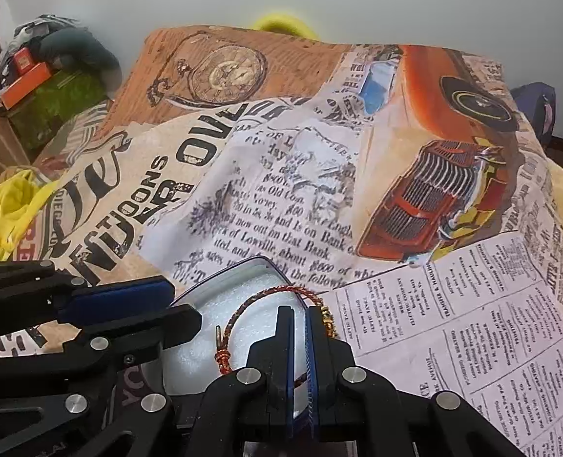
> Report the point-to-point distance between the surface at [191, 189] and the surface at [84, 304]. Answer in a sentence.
The surface at [84, 304] lies at a distance from the surface at [191, 189] of about 15.8 cm.
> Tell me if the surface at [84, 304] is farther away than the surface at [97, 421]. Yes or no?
yes
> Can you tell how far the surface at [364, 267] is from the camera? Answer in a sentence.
The picture puts the surface at [364, 267] at a depth of 19.1 cm.
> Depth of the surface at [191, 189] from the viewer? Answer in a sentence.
Relative to the camera, the surface at [191, 189] sits at a depth of 25.0 cm.
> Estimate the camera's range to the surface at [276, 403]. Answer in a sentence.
The camera sees the surface at [276, 403] at a depth of 6.9 cm.
